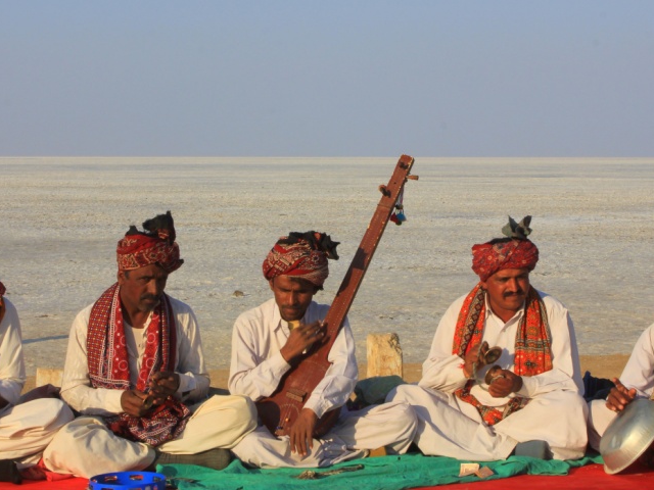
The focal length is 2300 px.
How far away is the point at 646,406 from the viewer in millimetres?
11116

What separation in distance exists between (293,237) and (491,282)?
1115mm

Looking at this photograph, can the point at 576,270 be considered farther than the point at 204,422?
Yes

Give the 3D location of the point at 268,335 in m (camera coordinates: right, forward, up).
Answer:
(-0.31, 12.27, -0.48)

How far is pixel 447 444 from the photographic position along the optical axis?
1192cm

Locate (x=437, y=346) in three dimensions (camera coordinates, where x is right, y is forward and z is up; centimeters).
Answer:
(61, 1268, -56)

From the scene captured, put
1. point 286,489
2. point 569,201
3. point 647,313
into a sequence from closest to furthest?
1. point 286,489
2. point 647,313
3. point 569,201

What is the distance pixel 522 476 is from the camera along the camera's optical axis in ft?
37.0

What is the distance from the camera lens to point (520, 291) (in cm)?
1218

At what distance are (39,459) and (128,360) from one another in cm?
71

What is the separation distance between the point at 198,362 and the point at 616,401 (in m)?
2.17

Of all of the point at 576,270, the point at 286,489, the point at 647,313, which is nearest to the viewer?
the point at 286,489

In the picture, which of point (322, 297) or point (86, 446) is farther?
point (322, 297)

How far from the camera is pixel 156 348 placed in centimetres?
1159

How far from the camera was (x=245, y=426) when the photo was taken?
1142 centimetres

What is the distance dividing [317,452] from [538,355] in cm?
148

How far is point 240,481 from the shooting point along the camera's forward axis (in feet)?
35.6

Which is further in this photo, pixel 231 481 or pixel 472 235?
pixel 472 235

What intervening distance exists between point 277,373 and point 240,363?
16.5 inches

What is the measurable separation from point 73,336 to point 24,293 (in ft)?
52.5

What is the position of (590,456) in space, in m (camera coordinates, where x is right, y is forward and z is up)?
(1.36, 11.94, -1.10)

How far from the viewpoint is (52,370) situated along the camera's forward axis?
14422mm

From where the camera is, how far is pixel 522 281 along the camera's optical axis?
39.9ft
